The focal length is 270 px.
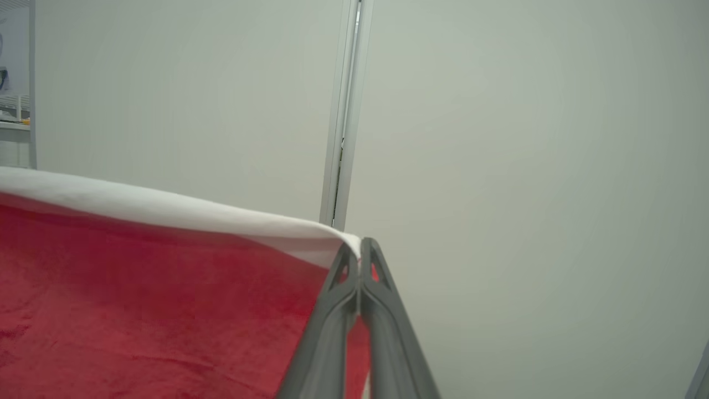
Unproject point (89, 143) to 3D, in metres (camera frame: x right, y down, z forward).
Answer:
(-0.788, -0.236, 0.787)

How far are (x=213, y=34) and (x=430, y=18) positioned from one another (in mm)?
553

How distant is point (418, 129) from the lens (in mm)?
674

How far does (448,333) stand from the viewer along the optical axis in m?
0.742

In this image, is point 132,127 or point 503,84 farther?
point 132,127

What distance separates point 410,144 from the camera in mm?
682

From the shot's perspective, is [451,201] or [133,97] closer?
[451,201]

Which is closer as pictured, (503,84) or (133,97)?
(503,84)

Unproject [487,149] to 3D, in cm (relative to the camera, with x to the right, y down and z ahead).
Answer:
(32.4, -17.5, 65.8)

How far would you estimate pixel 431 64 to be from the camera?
25.49 inches

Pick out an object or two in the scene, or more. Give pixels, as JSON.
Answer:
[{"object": "garment", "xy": [155, 299]}]

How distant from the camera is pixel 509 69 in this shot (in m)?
0.625

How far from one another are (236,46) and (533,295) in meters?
1.001

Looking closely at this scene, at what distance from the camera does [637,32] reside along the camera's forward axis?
572 mm

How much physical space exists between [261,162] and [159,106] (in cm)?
33.5

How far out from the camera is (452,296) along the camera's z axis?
2.379 feet

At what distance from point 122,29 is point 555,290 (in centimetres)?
135.8

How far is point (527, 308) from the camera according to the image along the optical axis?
2.300 ft
